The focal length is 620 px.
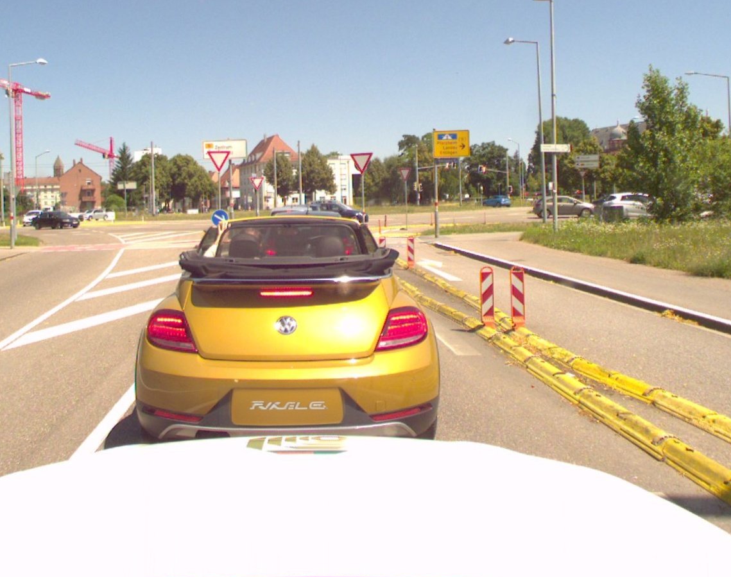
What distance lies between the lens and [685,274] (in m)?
11.8

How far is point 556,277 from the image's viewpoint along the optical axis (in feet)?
40.8

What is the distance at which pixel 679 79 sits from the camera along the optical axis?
23.7 meters

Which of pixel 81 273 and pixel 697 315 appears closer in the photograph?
pixel 697 315

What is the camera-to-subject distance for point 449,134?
84.1 feet

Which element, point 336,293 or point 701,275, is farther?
point 701,275

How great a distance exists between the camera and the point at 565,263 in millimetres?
14136

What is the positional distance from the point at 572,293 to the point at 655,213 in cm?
1610

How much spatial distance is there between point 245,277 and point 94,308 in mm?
6685

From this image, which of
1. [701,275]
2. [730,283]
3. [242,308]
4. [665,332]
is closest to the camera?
[242,308]

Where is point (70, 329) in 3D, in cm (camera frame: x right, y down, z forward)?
(-384, 52, 773)

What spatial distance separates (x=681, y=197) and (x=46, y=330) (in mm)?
23080

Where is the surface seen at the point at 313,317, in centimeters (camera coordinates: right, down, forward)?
(-31, 15, 346)

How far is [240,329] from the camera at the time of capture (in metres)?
3.36

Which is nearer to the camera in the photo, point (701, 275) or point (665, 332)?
point (665, 332)

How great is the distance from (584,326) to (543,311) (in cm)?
104

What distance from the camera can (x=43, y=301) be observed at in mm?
10368

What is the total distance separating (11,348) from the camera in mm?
6648

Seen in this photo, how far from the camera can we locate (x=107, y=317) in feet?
28.0

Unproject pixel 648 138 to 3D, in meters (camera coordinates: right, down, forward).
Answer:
(10.36, -5.66, 24.27)

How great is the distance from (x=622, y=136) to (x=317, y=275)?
82.0 ft

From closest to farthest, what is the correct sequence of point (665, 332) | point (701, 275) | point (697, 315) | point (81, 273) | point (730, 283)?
point (665, 332), point (697, 315), point (730, 283), point (701, 275), point (81, 273)

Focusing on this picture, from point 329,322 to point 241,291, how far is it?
54 cm
